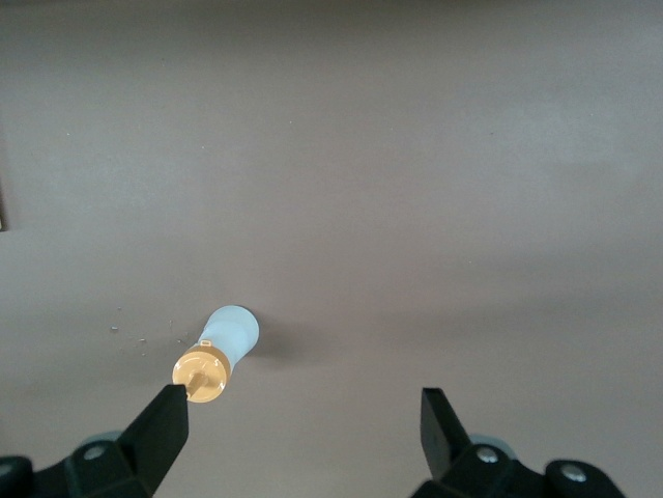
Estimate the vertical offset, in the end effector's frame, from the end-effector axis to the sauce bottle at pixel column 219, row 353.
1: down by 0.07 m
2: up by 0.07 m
1

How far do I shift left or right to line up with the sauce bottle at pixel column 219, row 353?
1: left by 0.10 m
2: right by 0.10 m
1

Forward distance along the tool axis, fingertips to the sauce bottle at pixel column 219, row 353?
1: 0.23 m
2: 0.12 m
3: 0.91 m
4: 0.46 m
1

